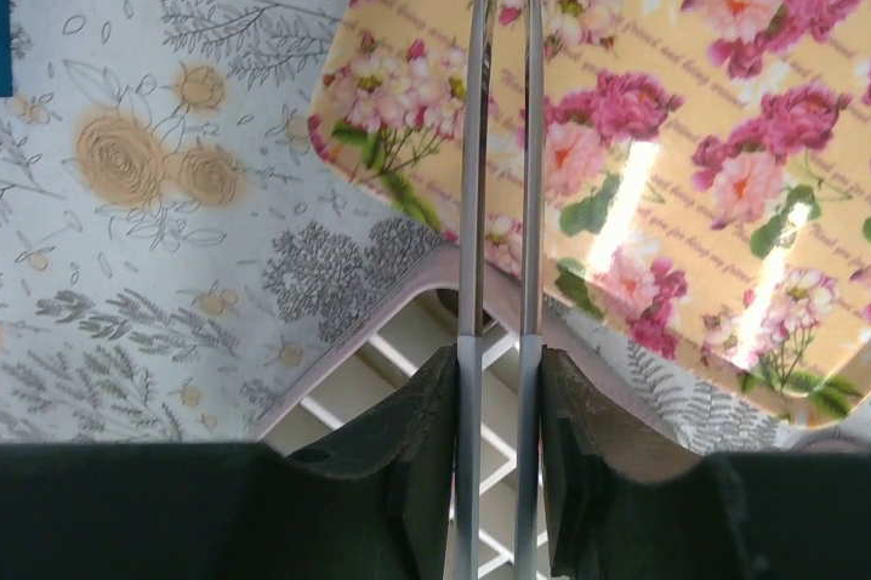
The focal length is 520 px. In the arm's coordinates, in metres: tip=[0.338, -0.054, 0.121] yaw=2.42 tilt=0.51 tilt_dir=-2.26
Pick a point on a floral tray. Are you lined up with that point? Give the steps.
Floral tray: at (785, 168)
Where the gripper would land: (509, 260)
Error right in the picture ≈ 0.122 m
Error up in the picture ≈ 0.042 m
Picture right, in the arm's axes = (cos(yaw), sin(yaw)) = (cos(2.42), sin(2.42)) = (-0.751, 0.661)
Picture up, in the arm's axes = (-sin(yaw), cos(yaw)) = (-0.661, -0.751)
Move = error right × picture right + error up × picture up = 0.122 × (-0.751, 0.661) + 0.042 × (-0.661, -0.751) = (-0.119, 0.049) m
Target = tip + move = (0.338, -0.054) + (-0.119, 0.049) = (0.219, -0.005) m
Length of the move = √((-0.119)² + 0.049²) = 0.129 m
Lined up (within 0.02 m)? 0.129 ≥ 0.02, so no
